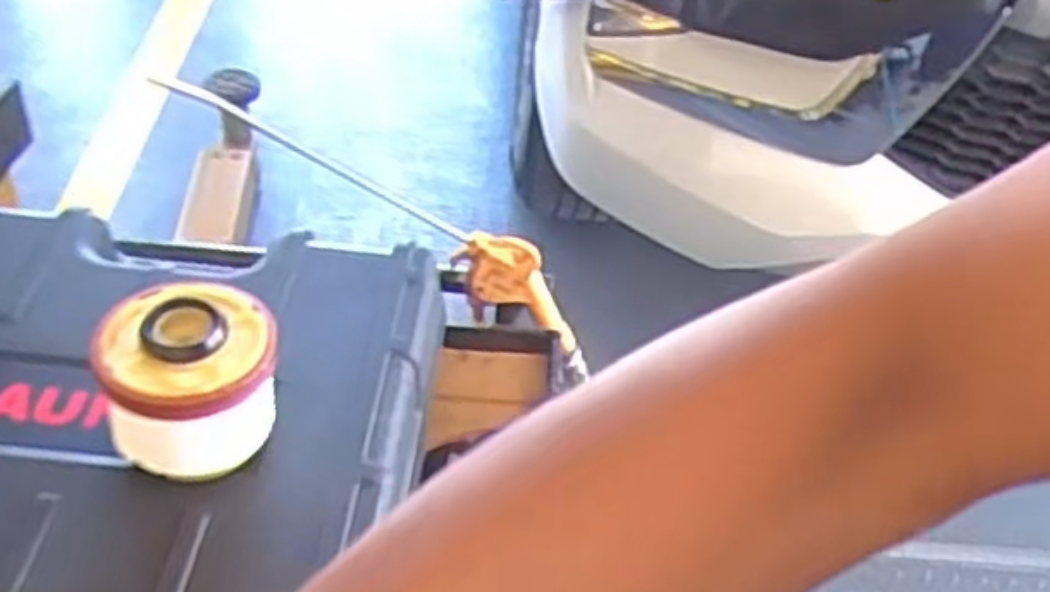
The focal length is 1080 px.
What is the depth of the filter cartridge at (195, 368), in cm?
51.8
